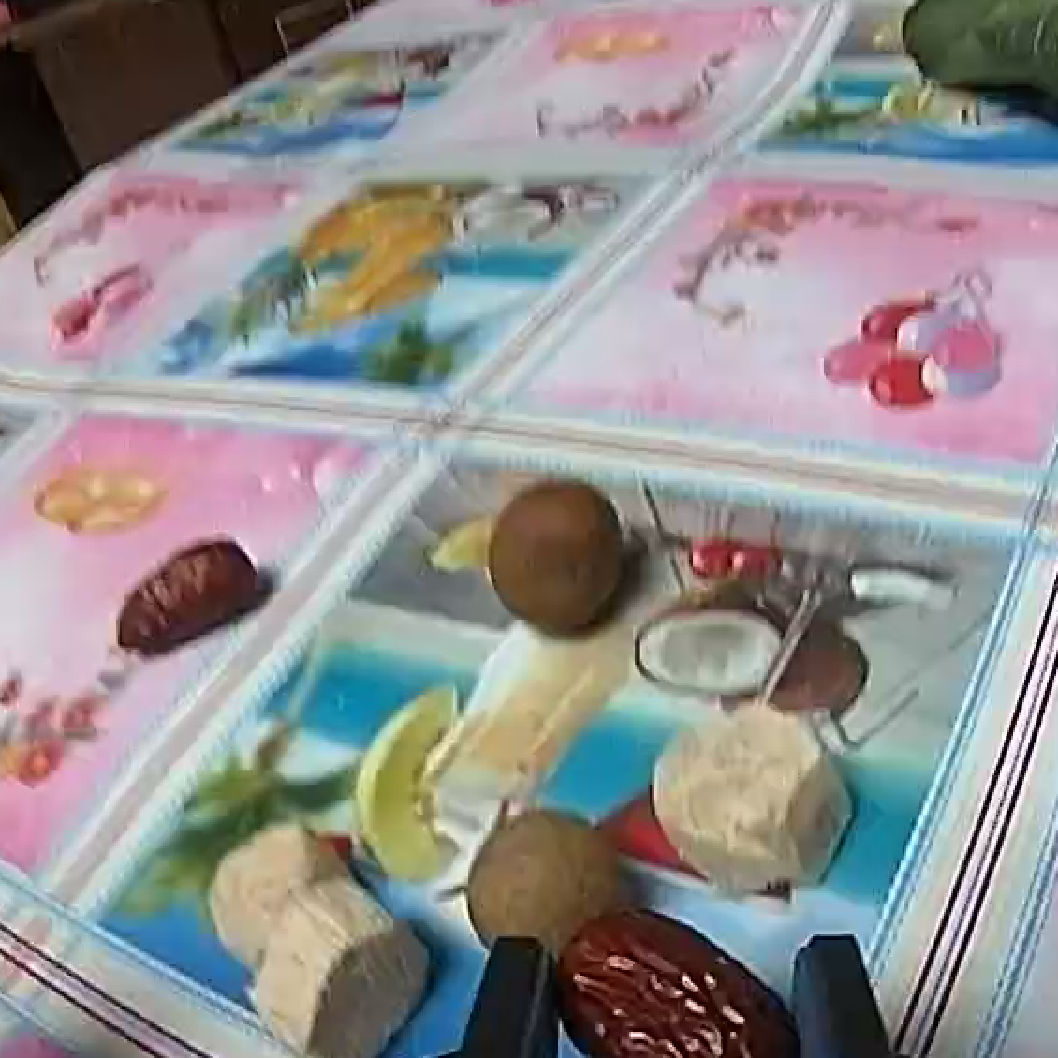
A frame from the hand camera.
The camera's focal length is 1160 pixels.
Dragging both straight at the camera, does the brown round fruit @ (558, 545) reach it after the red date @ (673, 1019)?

yes

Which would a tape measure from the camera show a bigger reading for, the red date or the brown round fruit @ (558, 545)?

the brown round fruit

